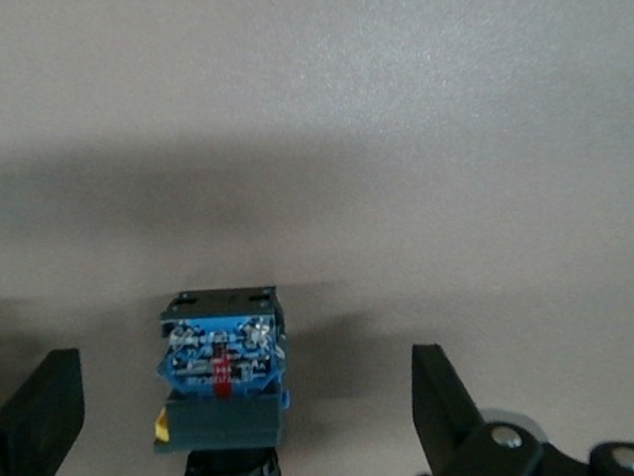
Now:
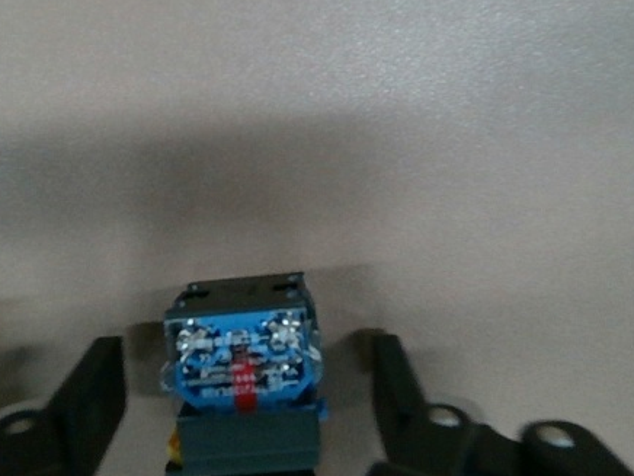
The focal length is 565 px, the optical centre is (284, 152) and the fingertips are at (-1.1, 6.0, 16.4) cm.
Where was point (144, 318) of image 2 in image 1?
[143, 317]
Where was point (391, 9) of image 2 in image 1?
[386, 48]
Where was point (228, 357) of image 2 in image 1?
[210, 353]
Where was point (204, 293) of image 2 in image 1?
[192, 300]
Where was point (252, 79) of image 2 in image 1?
[249, 106]
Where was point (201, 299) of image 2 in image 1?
[190, 305]
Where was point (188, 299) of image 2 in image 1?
[179, 304]
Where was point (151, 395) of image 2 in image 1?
[149, 379]
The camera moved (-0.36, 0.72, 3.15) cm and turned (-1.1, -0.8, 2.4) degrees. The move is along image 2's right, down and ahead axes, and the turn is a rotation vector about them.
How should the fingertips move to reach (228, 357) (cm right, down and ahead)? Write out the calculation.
Match in image 1: (210, 353)
Lens distortion: small
Without the rotation = (210, 353) rotated by (1.1, 0.8, -2.4) degrees = (227, 343)
Parallax in y = 343 - 357 = -14 px
Pixels from centre = 343 - 152 = 191 px
Depth = (focal length * move down - pixels from centre * move ahead) / parallax = (565 * 0.72 - 191 * 3.15) / (-14) = (406.8 - 601.65) / (-14) = -194.85 / (-14) = 13.9 cm
Right of the camera = (x - centre x) * depth / focal length = (228 - 284) * 13.9 / 565 = -1.4 cm
Down from the camera = (y - centre y) * depth / focal length = (357 - 152) * 13.9 / 565 = 5.0 cm
Offset = (right, down, depth) - fingertips = (-1.4, 5.0, 13.9) - (-1.1, 6.0, 16.4) = (-0.3, -1.0, -2.5) cm
Between the fingers? maybe
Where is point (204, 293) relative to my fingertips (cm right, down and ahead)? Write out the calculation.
Match in image 1: (192, 300)
Lens distortion: small
Without the rotation = (192, 300) rotated by (1.1, 0.8, -2.4) degrees = (207, 292)
Parallax in x = 207 - 204 = 3 px, too small to triangulate
Depth ~ 14.8 cm
Right of the camera = (x - centre x) * depth / focal length = (204 - 284) * 14.8 / 565 = -2.1 cm
Down from the camera = (y - centre y) * depth / focal length = (293 - 152) * 14.8 / 565 = 3.7 cm
Offset = (right, down, depth) - fingertips = (-2.1, 3.7, 14.8) - (-1.1, 6.0, 16.4) = (-1.0, -2.3, -1.6) cm
Between the fingers? no
